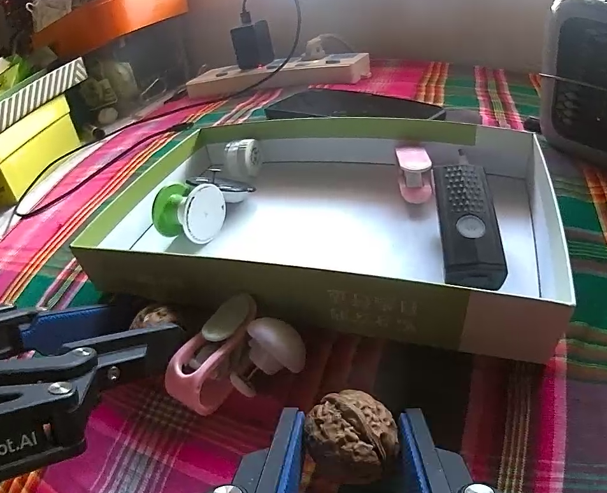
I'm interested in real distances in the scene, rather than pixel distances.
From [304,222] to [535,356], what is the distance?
14.4 cm

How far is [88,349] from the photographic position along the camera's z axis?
11.3 cm

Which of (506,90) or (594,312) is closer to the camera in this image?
(594,312)

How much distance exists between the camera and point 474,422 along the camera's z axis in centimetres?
11.9

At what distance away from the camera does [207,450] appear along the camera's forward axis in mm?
131

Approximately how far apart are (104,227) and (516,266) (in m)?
0.232

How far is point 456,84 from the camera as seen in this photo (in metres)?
0.419

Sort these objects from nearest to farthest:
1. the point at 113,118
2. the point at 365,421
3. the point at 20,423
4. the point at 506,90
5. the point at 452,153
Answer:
the point at 20,423, the point at 365,421, the point at 452,153, the point at 506,90, the point at 113,118

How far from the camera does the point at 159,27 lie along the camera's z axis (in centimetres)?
58.2

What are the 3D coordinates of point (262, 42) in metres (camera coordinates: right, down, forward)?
(-0.063, -0.289, 0.499)

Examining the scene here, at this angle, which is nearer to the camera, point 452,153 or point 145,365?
point 145,365

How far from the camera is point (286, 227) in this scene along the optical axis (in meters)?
0.227

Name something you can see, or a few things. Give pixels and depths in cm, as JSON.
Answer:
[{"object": "walnut", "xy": [352, 436], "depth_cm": 9.9}, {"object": "box", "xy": [287, 293], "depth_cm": 15.3}]

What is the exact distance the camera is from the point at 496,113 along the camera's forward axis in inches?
13.19

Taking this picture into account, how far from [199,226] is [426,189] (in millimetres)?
131

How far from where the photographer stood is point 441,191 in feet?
0.597

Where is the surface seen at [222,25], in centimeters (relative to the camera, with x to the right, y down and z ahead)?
(-15.2, -40.4, 61.8)
